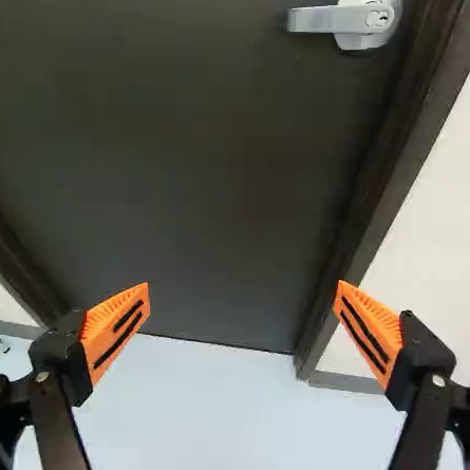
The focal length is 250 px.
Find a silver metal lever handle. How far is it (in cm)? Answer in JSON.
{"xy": [375, 17], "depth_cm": 28.0}
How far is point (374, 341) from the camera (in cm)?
13.3
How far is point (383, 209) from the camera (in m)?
0.423
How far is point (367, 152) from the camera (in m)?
0.446
